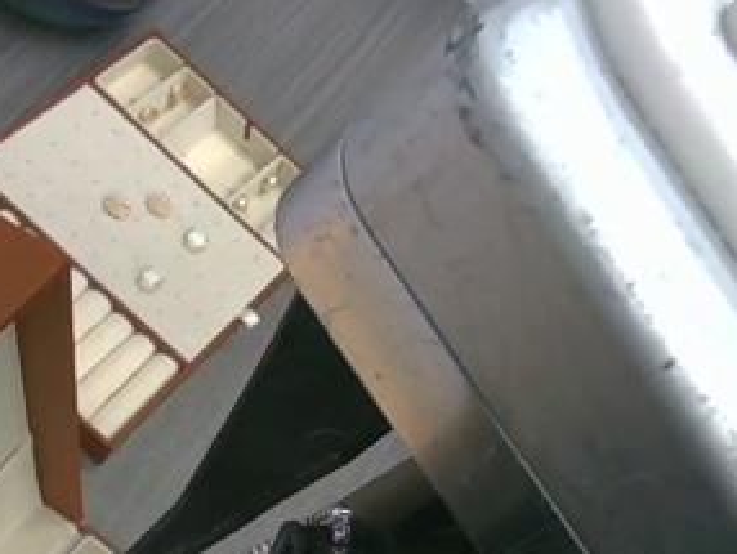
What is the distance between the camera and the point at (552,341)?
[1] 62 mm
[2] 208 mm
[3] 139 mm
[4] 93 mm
1
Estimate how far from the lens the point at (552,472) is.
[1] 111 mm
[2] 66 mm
2
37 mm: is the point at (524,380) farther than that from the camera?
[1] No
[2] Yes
2
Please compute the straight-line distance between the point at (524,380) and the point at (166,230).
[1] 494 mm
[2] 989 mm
1
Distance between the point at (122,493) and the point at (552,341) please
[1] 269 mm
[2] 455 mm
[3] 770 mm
2
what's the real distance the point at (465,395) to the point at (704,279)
17 mm.
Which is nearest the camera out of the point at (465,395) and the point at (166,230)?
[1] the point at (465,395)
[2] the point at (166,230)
1
